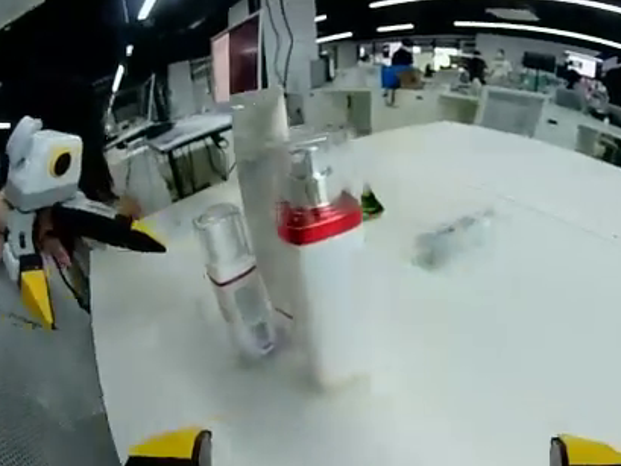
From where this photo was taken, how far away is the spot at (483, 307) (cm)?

The spot at (483, 307) sits about 24.8 cm away.

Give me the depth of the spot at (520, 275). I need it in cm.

I'd estimate 27.5 cm.

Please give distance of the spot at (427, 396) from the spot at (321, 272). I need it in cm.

About 12.0 cm apart.

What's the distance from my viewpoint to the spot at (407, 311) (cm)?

Looks like 26.0 cm.

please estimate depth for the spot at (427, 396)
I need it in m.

Somewhere near 0.183 m.

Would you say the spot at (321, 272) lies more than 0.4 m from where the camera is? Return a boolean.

False

